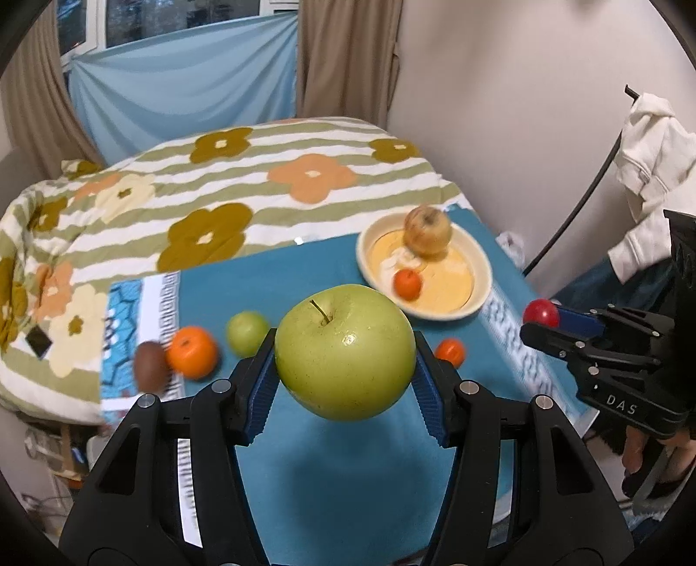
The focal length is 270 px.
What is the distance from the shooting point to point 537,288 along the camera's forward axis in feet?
2.685

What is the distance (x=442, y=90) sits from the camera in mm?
948

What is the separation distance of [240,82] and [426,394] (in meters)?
1.566

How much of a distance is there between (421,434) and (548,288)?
2.793 ft

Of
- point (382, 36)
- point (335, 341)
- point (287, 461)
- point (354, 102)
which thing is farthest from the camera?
point (354, 102)

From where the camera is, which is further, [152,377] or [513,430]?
[152,377]

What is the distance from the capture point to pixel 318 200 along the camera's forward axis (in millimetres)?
771

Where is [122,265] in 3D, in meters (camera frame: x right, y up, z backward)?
(-0.618, 0.001, -0.545)

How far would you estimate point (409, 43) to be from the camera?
982mm

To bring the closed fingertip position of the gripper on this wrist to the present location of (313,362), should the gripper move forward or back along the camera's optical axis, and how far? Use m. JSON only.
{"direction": "back", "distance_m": 0.053}

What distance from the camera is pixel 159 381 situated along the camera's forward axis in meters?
0.215

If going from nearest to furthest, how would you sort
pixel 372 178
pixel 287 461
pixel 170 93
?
pixel 287 461
pixel 372 178
pixel 170 93

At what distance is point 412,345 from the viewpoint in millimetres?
91

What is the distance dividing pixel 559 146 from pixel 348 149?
0.782 metres

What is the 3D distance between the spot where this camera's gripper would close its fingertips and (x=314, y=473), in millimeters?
181

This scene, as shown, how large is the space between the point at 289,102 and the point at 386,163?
2.757 feet

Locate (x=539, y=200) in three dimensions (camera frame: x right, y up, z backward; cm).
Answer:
(66.0, 22.5, -72.5)

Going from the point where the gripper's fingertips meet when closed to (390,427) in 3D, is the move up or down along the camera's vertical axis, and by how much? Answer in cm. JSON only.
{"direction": "down", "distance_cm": 13.1}

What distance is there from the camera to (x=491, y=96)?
74.4 cm

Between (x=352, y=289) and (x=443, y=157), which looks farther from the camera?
(x=443, y=157)

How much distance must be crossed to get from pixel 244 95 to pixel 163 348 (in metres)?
1.431

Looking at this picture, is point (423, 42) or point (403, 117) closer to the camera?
point (423, 42)

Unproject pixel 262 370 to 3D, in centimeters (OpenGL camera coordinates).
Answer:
(-2.9, -3.6, -8.4)

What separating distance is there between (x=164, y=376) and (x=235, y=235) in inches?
18.36

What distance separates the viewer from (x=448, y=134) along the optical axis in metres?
1.029

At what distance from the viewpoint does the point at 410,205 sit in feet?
2.573

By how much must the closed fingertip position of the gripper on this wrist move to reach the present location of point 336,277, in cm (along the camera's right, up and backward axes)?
(-1.4, 1.9, -22.9)
